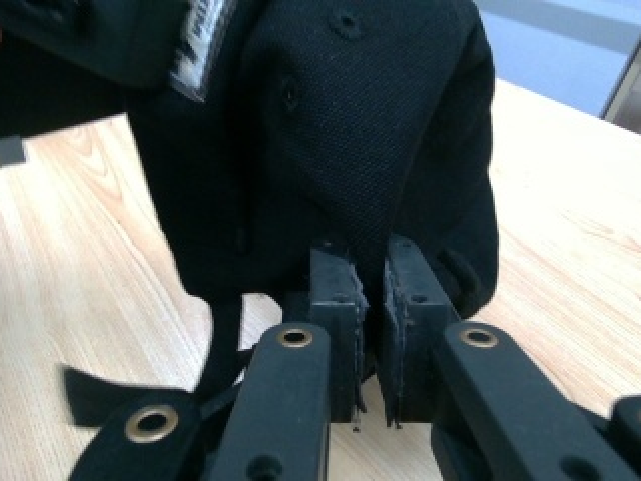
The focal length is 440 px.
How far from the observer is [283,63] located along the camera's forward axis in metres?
0.093

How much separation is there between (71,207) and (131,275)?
0.306ft

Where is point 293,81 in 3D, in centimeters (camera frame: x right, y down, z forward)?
(-0.6, -3.4, 9.3)

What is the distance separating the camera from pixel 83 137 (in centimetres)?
39.6

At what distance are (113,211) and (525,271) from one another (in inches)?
11.77

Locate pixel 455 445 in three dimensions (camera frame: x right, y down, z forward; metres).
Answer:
(0.021, 0.032, 0.068)

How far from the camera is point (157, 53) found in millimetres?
108

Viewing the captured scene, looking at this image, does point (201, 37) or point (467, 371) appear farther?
point (201, 37)

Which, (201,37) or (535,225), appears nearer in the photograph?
(201,37)

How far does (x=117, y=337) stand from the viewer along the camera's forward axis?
243 millimetres

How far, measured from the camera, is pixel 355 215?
0.099m

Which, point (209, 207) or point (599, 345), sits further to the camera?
point (599, 345)

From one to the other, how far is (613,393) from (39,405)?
0.296 m

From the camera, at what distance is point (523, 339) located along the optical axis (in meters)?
0.255

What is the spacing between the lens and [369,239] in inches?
3.94

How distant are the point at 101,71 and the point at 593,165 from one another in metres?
0.427

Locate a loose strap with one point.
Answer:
[113, 391]

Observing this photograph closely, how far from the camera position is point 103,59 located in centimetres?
10.5
